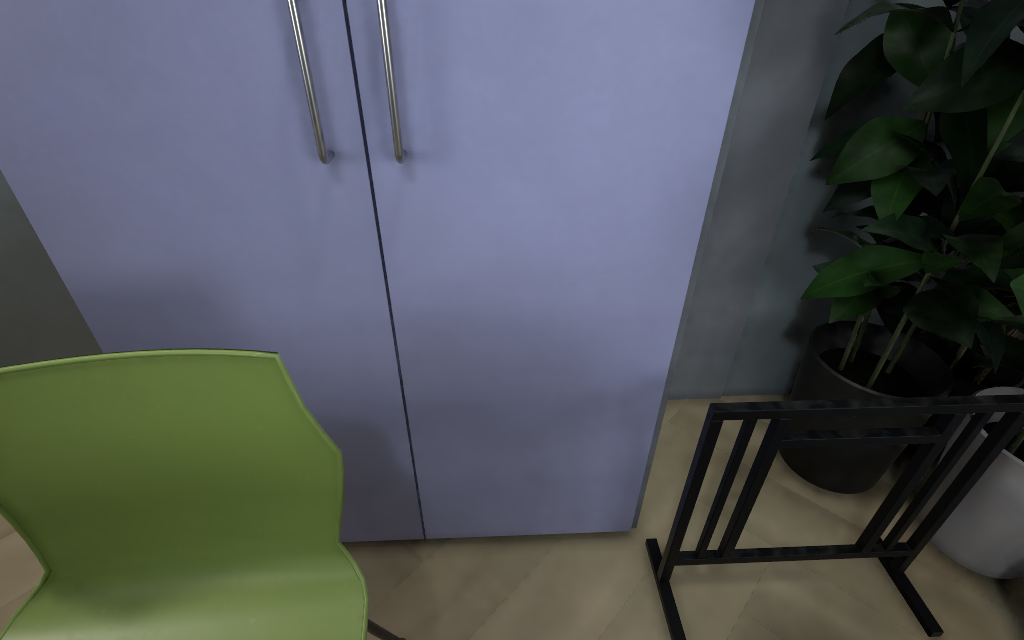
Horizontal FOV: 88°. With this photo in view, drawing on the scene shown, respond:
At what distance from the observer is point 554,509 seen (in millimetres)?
1234

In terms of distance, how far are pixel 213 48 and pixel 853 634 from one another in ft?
5.104

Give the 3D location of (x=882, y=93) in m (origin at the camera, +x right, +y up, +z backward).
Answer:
(0.830, 0.508, -1.192)

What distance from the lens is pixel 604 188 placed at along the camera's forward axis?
785mm

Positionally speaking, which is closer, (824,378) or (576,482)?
(576,482)

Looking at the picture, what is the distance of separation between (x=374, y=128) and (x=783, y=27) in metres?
0.903

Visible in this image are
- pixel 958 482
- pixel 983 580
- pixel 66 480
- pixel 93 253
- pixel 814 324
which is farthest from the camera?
pixel 814 324

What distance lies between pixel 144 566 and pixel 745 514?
3.358 ft

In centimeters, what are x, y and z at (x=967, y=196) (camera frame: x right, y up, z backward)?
(81.7, 22.2, -95.4)

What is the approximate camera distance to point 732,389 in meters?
1.705

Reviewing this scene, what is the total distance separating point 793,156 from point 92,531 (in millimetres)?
1497

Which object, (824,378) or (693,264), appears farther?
(824,378)

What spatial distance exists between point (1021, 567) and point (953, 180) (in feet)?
2.887

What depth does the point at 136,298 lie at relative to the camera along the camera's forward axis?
85.5 cm

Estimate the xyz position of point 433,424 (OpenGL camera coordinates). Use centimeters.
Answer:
(-15.5, -20.7, -105.3)

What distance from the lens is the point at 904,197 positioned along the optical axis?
1001 millimetres

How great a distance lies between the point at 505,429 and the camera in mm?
1071

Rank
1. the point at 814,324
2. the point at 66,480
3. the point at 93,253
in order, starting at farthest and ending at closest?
the point at 814,324
the point at 93,253
the point at 66,480

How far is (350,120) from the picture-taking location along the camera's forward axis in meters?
0.712

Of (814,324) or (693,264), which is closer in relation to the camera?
(693,264)

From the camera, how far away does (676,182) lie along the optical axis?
0.784 metres

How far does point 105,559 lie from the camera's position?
2.360 feet

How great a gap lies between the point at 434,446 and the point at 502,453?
0.142 metres
